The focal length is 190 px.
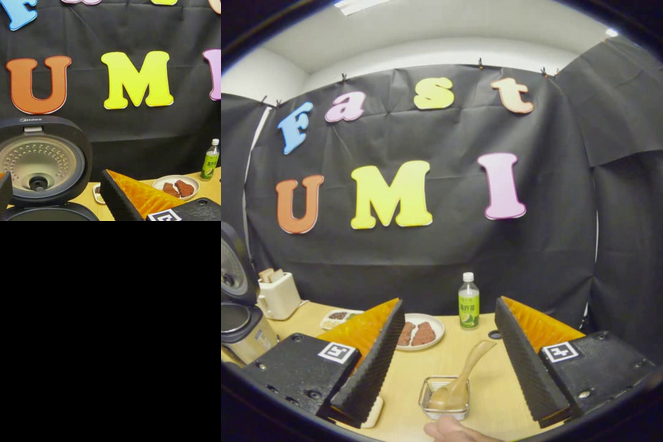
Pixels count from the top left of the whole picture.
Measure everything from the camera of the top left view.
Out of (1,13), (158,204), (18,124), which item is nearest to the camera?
(158,204)

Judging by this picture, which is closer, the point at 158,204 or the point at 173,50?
the point at 158,204

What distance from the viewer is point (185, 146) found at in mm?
900

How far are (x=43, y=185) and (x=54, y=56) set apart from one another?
2.217 feet

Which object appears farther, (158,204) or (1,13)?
(1,13)

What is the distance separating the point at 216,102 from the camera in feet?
2.897

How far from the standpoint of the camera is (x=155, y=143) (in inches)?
34.88

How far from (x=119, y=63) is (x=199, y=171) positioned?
0.813 m

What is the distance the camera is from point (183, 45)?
0.867 m

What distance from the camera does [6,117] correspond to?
0.785 metres

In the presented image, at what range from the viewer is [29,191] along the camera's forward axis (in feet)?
1.100

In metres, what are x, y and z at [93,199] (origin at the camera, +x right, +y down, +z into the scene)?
(-0.042, 0.383, 0.633)

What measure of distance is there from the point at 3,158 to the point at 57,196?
0.517ft

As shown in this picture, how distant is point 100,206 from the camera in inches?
23.14

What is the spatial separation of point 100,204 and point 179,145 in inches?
20.23

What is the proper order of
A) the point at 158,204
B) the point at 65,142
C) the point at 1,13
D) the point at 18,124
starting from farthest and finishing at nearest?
1. the point at 1,13
2. the point at 65,142
3. the point at 18,124
4. the point at 158,204

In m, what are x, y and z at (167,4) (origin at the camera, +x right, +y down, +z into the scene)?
(0.353, -0.622, 0.827)

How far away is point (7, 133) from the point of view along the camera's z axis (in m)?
0.265

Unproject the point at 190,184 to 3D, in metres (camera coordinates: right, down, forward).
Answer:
(0.358, 0.351, 0.677)

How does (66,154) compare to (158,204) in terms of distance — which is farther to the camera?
(66,154)

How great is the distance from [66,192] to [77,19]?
0.841 m

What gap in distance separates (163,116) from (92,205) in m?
0.549

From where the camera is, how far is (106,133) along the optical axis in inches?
34.08
